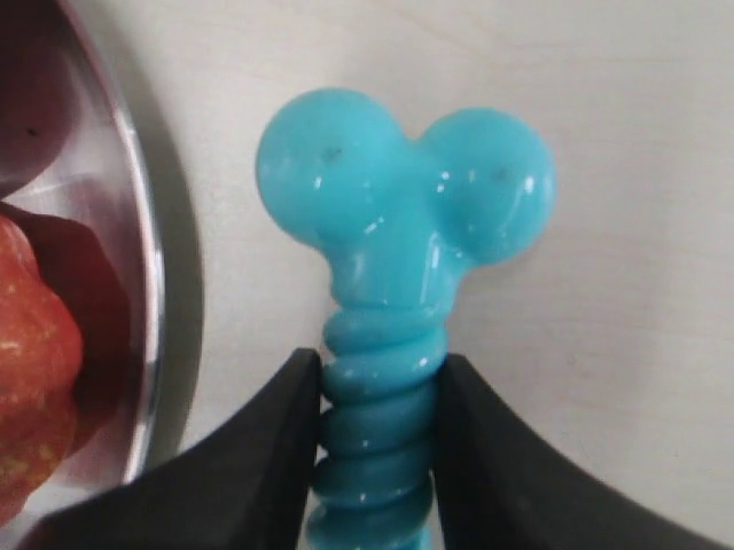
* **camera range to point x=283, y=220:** 109 millimetres
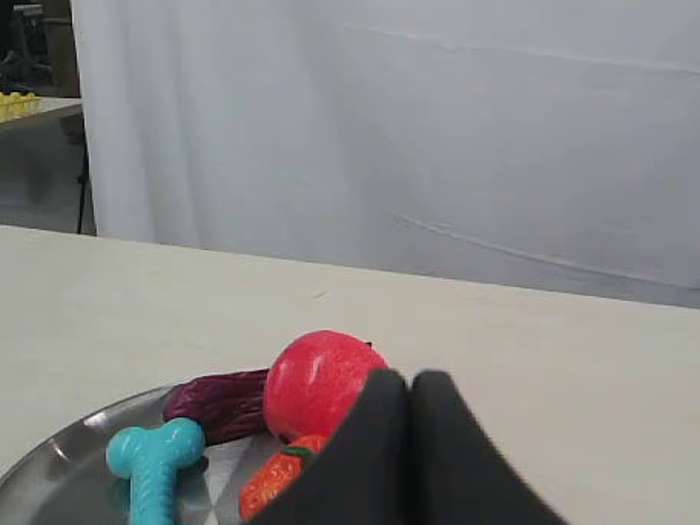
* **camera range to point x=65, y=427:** 521 millimetres
